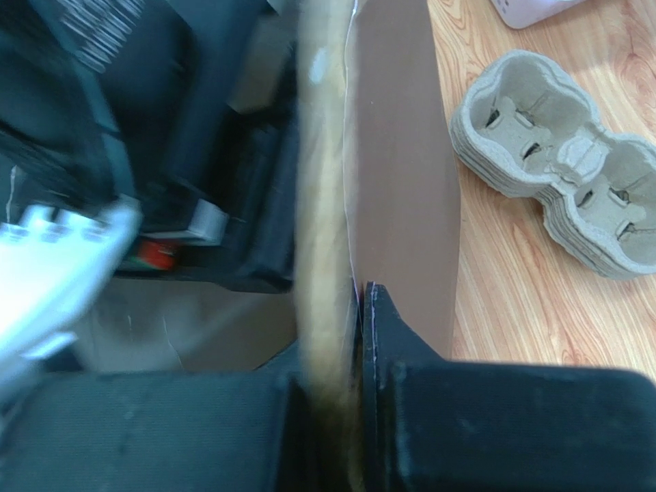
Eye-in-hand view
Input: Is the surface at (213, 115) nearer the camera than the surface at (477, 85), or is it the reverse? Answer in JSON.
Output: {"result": "surface at (213, 115)"}
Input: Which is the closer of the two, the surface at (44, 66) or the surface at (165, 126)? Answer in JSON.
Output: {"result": "surface at (44, 66)"}
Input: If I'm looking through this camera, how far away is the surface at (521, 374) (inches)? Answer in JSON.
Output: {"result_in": 1.3}
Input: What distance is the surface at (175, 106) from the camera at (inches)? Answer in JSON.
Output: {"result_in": 4.9}
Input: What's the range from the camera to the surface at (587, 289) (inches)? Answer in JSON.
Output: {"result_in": 15.7}
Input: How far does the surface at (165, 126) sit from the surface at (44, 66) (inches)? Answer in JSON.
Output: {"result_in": 1.2}
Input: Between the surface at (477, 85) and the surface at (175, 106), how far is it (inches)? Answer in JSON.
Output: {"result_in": 11.5}
